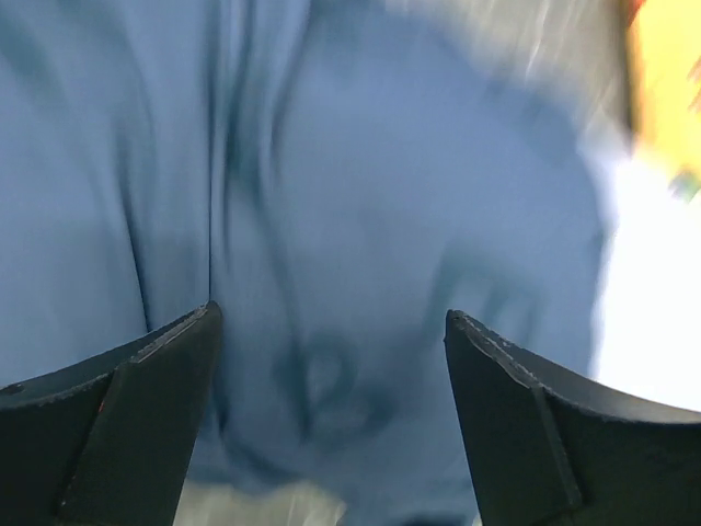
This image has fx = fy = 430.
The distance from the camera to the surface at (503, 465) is 9.5 cm.
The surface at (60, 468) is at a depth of 6.9 cm.
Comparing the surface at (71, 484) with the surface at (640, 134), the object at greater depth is the surface at (640, 134).
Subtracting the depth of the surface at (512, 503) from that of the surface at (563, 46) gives 44.4 cm.
